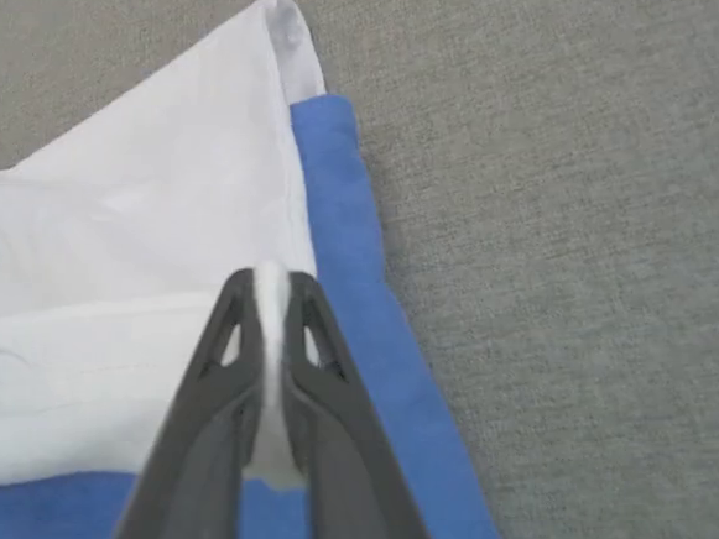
Compute the depth of the spot at x=8, y=267 in camera coordinates. Roughly is fine.
9 inches
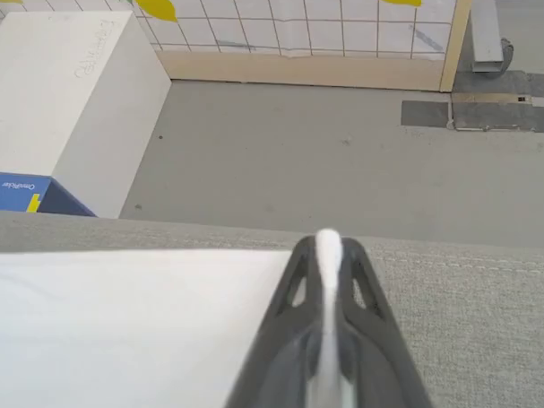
Compute the depth of the white box located at x=46, y=111 in camera coordinates. Roughly is fine.
24 inches
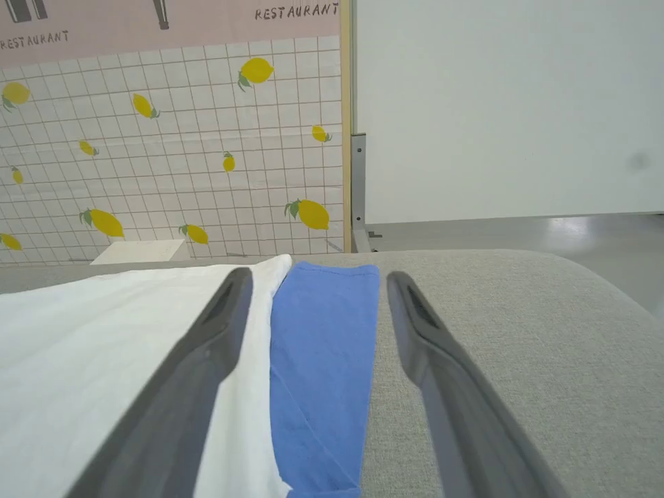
Compute the depth of the lemon-patterned panel located at x=141, y=159 in camera coordinates. Roughly is fine.
33 inches
